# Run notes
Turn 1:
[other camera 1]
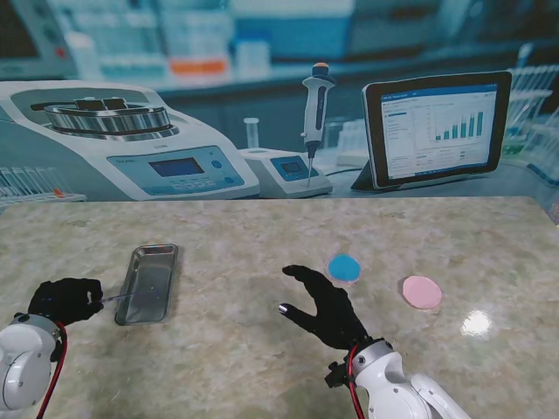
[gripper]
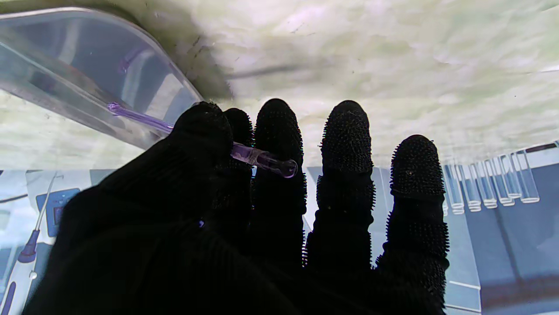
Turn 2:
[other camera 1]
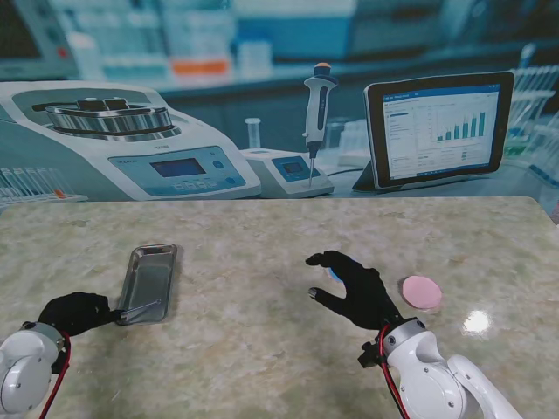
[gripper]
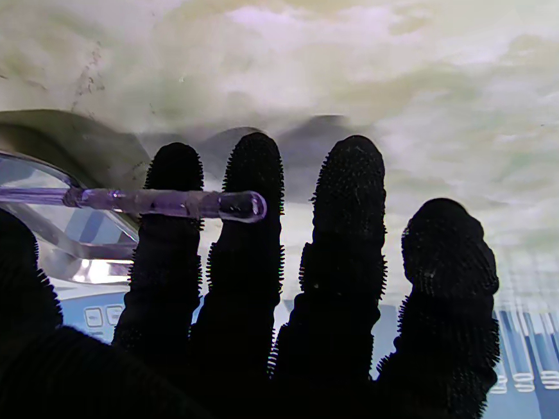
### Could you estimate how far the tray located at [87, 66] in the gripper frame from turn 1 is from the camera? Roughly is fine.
0.14 metres

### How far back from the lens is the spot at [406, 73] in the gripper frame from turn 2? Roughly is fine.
0.10 metres

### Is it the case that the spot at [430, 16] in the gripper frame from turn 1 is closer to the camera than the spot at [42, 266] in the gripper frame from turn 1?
yes

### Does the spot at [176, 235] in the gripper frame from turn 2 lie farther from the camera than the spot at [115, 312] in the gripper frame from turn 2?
no

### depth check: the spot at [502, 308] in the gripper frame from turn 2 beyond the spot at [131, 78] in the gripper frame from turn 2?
yes

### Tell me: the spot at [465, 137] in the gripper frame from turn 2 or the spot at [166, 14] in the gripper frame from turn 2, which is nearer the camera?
the spot at [166, 14] in the gripper frame from turn 2

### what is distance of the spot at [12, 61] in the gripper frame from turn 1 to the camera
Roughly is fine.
0.13 metres

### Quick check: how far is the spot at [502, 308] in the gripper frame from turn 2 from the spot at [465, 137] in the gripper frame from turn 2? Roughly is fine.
0.50 metres

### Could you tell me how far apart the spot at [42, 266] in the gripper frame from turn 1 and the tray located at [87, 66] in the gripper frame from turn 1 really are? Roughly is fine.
0.57 metres

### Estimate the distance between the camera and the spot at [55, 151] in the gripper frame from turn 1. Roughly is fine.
0.37 metres

